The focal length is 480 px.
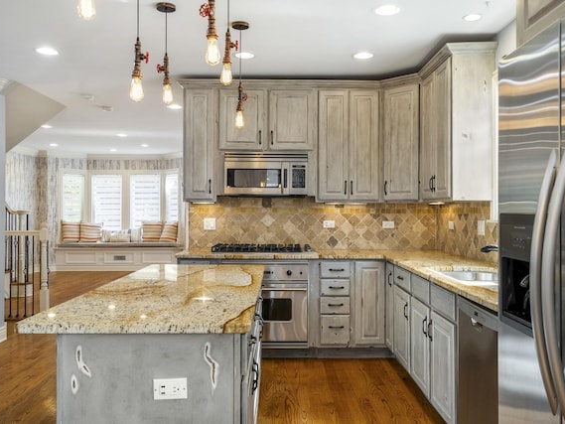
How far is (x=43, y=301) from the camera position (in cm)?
585

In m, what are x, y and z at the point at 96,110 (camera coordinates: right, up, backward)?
(-2.36, 1.29, -6.13)

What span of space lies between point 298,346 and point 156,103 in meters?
3.33

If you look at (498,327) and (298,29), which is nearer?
(498,327)

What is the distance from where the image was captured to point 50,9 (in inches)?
120

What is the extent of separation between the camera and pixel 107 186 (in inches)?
431

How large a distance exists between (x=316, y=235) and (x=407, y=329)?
1.53m

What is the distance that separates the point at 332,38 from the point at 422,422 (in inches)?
106

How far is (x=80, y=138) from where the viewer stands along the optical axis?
8.57 metres

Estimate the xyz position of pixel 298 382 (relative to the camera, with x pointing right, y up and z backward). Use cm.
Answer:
(12, -129, -363)

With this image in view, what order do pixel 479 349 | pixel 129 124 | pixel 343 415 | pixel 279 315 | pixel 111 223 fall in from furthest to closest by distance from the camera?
pixel 111 223, pixel 129 124, pixel 279 315, pixel 343 415, pixel 479 349

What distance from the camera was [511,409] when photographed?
164cm

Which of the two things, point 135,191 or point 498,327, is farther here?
point 135,191

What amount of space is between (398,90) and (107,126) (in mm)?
4793

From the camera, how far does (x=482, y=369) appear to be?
7.14 ft

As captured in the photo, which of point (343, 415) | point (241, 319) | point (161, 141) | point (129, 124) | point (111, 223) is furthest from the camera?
point (111, 223)

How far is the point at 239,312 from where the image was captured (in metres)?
1.83

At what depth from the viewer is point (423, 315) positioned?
123 inches

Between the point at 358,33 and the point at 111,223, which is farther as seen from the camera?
the point at 111,223

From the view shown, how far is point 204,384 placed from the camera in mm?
1731

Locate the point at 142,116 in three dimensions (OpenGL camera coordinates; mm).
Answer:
(-1904, 1297, -6561)

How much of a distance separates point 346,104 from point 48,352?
11.7 feet

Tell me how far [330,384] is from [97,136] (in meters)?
6.49
